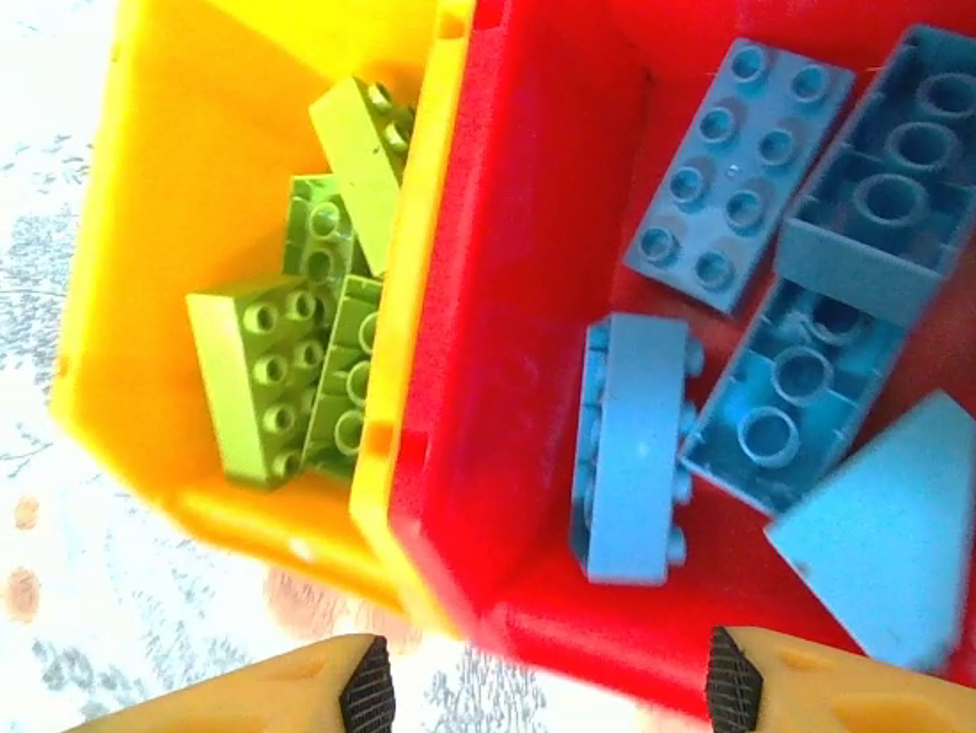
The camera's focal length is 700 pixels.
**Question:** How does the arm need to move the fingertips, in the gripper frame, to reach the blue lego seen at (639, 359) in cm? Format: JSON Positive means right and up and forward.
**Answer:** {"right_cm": 2.4, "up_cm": 0.9, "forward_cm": 8.8}

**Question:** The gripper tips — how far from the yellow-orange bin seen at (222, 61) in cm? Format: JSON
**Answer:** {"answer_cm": 20.3}

